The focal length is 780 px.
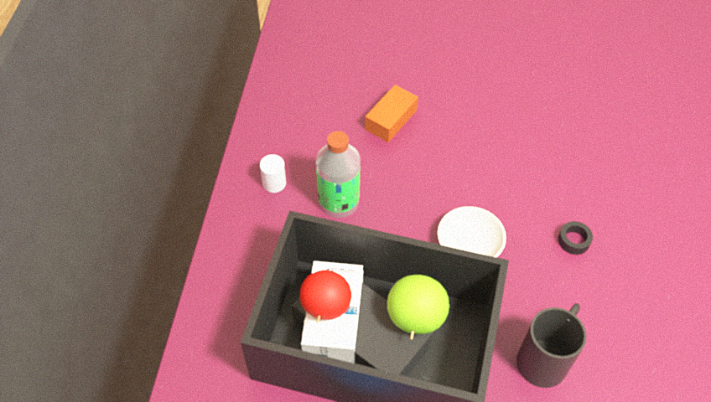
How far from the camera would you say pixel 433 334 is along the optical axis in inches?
42.88

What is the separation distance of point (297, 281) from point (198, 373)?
189 millimetres

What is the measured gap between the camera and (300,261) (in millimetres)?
1152

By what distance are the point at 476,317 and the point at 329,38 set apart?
596 millimetres

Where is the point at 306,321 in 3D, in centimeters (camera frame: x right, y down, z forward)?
(-6.5, 15.8, 103.1)

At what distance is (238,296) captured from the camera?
112.2 cm

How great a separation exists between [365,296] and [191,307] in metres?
0.252

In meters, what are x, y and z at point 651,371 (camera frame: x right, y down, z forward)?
(0.402, 0.232, 1.066)

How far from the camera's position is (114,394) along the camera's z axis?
1.433 m

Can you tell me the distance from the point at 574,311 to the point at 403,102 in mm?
456

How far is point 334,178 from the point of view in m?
1.116

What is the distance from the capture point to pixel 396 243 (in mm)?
1043

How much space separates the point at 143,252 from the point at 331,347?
0.617 m

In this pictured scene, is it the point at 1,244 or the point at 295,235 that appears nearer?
the point at 1,244

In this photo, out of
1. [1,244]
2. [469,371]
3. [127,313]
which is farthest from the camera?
[127,313]

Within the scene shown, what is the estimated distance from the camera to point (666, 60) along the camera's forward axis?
54.99 inches

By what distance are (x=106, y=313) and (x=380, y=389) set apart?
0.597 metres

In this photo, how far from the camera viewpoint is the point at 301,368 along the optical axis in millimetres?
970

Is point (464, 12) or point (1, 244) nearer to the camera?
point (1, 244)

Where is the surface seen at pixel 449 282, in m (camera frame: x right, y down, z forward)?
(0.131, 0.114, 1.091)

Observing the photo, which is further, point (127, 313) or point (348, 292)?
point (127, 313)

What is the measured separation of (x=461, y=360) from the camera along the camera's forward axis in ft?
3.504

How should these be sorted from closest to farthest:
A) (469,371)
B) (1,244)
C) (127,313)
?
1. (1,244)
2. (469,371)
3. (127,313)
